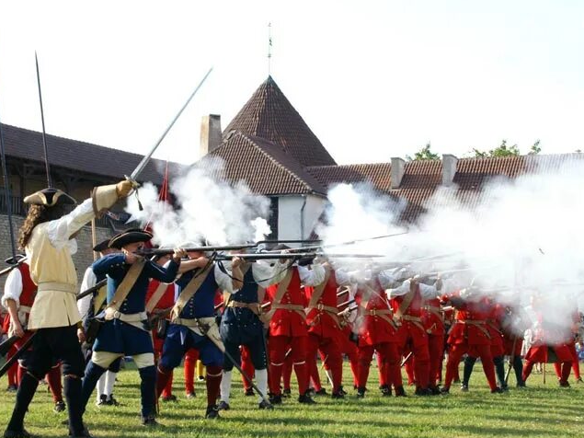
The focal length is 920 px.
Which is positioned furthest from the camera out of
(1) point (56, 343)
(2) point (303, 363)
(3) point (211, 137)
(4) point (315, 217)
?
(3) point (211, 137)

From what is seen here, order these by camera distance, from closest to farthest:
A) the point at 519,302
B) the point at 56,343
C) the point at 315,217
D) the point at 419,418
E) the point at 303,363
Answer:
the point at 56,343
the point at 419,418
the point at 303,363
the point at 519,302
the point at 315,217

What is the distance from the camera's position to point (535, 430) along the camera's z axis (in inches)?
365

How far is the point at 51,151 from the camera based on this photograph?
37.3 metres

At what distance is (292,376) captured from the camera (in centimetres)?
1725

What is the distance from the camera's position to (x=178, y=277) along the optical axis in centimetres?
1020

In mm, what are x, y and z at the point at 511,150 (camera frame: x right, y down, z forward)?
(16443, -5124, 69234)

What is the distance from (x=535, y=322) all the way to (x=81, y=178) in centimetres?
2560

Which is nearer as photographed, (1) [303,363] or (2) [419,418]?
(2) [419,418]

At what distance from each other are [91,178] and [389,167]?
16.6 m

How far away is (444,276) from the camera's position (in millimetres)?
14561

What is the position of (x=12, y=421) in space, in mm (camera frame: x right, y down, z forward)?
(-2365, 1715, 7774)

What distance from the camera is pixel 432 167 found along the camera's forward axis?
4755 centimetres

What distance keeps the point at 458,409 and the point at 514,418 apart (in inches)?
36.3

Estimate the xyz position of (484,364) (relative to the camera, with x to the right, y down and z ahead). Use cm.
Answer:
(303, 230, 1456)

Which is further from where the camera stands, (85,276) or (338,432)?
(85,276)

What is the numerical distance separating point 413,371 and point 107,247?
6.17m

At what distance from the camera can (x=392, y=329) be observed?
43.5 feet

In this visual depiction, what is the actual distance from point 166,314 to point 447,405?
12.6 ft

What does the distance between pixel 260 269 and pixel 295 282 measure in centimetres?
80

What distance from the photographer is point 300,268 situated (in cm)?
1213

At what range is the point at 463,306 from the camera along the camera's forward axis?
14.4m
